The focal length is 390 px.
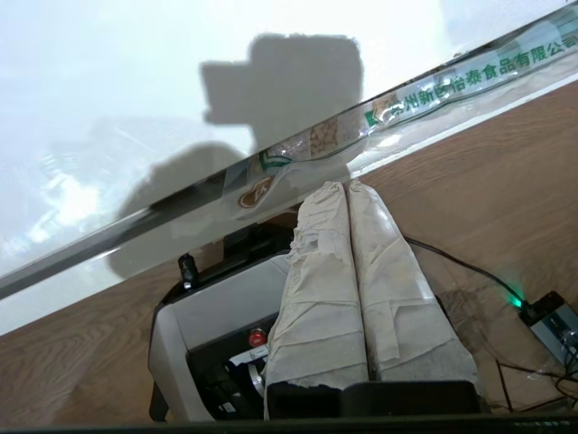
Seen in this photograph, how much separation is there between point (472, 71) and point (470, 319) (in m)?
0.901

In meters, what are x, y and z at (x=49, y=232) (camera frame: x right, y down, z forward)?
(-0.111, 0.007, 0.188)

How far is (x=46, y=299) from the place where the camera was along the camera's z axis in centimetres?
20.4

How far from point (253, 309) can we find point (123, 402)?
28.28 inches

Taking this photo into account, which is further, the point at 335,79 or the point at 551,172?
the point at 551,172

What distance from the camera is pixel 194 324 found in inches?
25.69

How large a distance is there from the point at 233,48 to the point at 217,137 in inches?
1.41

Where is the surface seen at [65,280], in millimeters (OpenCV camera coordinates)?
(-110, 31, 199)

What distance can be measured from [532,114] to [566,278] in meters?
0.400

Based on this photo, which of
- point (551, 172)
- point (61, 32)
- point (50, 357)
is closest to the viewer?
point (61, 32)

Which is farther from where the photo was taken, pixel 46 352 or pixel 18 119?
pixel 46 352

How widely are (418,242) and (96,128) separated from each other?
2.573 ft

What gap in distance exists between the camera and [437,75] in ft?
0.515

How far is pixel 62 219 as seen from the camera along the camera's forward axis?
0.606ft

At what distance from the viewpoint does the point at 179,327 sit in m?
0.656

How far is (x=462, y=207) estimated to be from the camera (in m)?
0.816

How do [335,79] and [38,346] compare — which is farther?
[38,346]

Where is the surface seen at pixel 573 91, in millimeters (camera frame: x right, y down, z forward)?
(546, -240, 714)

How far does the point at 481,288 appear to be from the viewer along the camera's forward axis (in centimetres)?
88.7

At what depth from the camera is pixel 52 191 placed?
0.583 ft

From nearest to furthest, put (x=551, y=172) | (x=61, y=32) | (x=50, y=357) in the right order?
(x=61, y=32) < (x=551, y=172) < (x=50, y=357)

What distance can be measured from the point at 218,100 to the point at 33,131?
0.077 meters

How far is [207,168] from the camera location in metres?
0.174
